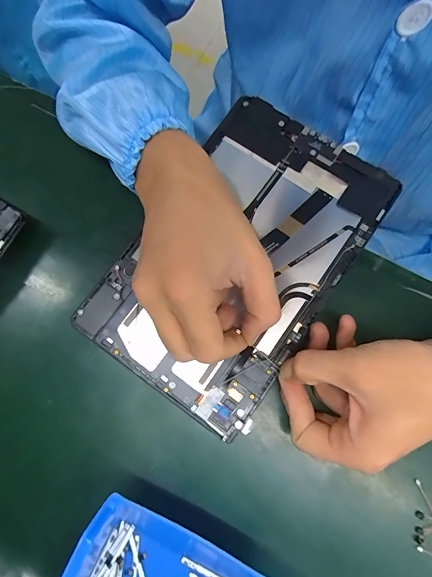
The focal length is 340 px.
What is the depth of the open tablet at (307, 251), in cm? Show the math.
Edge pixels: (333, 142), (149, 384)
True span ≈ 23.7 cm
Apparent span = sqrt((333 - 149)^2 + (384 - 142)^2) = 304 px
Distance = focal length * true span / apparent span = 340 * 23.7 / 304 = 26.5 cm
